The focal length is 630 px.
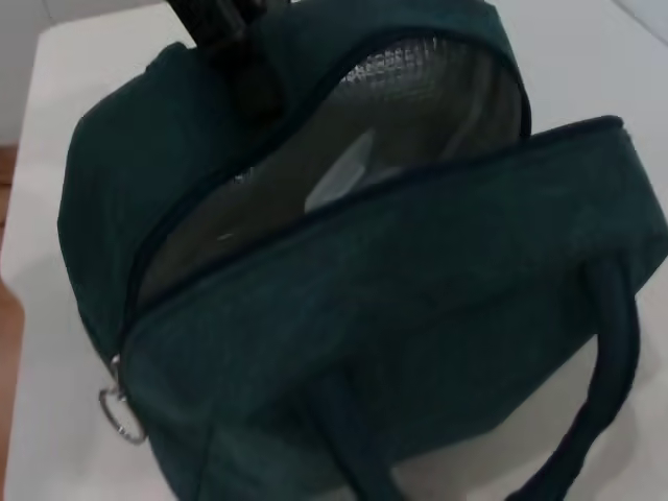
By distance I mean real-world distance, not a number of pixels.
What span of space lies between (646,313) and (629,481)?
0.12 m

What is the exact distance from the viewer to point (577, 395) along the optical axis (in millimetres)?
365

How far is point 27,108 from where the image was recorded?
2.096ft

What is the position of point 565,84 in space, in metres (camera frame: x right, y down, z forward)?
(0.201, -0.152, 0.571)

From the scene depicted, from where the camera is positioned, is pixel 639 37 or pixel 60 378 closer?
pixel 60 378

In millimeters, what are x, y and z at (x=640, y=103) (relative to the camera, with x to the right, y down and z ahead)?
(257, -128, 547)

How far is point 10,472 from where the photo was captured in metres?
0.36

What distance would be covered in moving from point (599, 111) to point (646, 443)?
306mm

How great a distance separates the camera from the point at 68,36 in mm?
722

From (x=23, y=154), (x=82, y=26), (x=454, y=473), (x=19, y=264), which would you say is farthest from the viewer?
(x=82, y=26)

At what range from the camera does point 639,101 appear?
1.798 feet

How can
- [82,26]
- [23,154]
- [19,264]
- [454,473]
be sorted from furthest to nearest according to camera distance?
[82,26] → [23,154] → [19,264] → [454,473]

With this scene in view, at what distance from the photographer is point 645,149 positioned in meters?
0.51

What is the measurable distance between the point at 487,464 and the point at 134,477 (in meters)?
0.20

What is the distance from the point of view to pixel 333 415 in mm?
235

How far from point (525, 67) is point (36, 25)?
1.17 m

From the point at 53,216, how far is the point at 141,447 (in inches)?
9.42

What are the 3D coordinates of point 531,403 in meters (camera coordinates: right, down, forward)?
(0.108, 0.085, 0.362)

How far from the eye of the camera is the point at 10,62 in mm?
1456

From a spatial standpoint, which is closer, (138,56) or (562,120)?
(562,120)

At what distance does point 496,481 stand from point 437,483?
0.03 meters

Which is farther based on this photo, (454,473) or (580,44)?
(580,44)

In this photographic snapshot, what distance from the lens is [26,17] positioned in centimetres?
135.4
